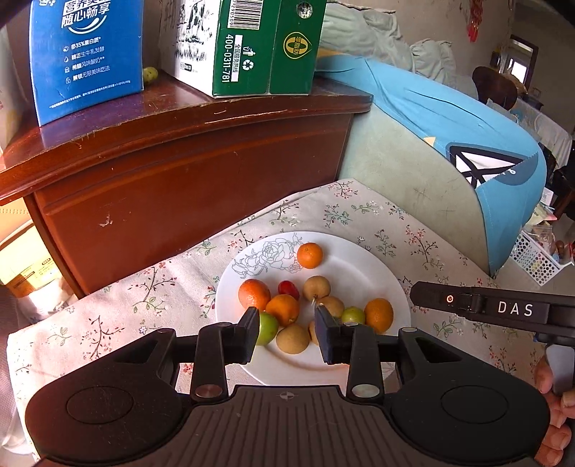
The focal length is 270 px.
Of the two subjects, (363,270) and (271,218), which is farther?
(271,218)

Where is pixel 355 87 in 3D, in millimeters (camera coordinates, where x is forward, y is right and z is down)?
(380, 112, -268)

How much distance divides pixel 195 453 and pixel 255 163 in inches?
12.36

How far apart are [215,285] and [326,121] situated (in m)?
0.267

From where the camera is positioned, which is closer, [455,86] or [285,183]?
[285,183]

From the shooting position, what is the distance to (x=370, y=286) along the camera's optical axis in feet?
0.971

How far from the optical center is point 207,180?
11.04 inches

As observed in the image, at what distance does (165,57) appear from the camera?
1.050 feet

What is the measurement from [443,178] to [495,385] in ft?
1.188

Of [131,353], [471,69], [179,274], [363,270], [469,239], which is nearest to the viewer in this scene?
[131,353]

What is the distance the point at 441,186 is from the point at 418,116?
0.110 meters

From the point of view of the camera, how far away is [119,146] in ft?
0.573

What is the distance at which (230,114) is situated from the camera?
0.230m

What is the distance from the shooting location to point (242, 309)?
25.1 cm

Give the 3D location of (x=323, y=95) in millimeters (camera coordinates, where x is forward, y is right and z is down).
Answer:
(289, 43, -187)

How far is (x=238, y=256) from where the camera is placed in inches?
11.61

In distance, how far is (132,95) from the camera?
232 millimetres

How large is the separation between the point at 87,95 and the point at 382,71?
40.9 centimetres

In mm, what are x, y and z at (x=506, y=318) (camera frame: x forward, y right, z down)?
(98, 110, 35)

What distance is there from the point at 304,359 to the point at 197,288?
0.434 ft

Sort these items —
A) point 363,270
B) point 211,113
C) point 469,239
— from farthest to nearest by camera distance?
point 469,239
point 363,270
point 211,113

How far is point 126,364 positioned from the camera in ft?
0.206
